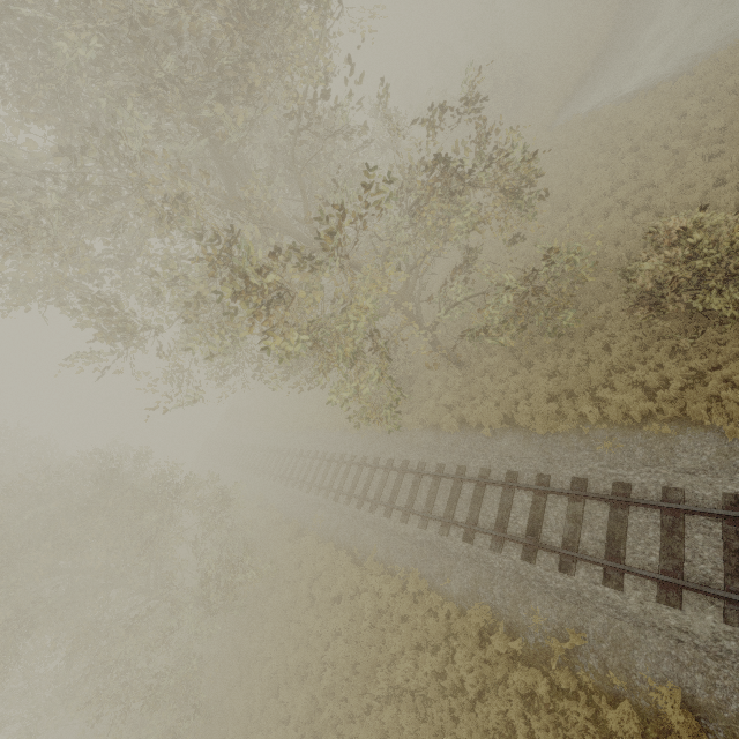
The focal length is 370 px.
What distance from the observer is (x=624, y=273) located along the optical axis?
11.0 metres

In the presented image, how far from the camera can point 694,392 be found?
944 centimetres

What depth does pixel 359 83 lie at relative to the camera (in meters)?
10.4

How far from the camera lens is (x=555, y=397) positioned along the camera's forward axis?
13.0 m

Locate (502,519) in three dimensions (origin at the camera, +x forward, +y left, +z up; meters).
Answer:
(11.23, -4.05, -4.54)

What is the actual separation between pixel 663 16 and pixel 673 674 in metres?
31.9

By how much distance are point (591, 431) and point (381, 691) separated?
1058cm

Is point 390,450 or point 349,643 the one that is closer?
point 349,643

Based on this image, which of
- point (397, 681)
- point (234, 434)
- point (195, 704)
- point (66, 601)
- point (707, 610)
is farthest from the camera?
point (234, 434)

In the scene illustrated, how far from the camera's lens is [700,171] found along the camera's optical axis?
43.0 ft

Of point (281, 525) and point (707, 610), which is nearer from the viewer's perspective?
point (707, 610)

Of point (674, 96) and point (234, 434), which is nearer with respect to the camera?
point (674, 96)

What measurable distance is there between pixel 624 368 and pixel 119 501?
2054 cm

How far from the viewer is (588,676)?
326 inches

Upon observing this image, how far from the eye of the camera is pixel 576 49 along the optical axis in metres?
26.4

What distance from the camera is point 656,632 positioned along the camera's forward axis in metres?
7.59

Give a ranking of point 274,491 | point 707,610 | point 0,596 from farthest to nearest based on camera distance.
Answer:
1. point 274,491
2. point 0,596
3. point 707,610

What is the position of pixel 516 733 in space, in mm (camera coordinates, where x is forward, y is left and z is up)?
(8641, -3443, -8519)

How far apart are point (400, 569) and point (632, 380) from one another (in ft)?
33.1

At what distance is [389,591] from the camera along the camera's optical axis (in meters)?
13.3
